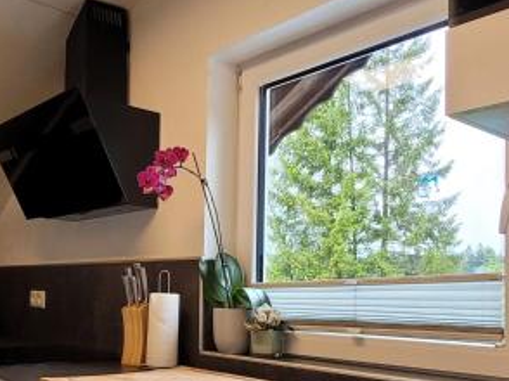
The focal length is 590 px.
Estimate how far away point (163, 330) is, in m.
1.868
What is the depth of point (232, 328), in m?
1.799
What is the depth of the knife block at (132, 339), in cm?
193.6
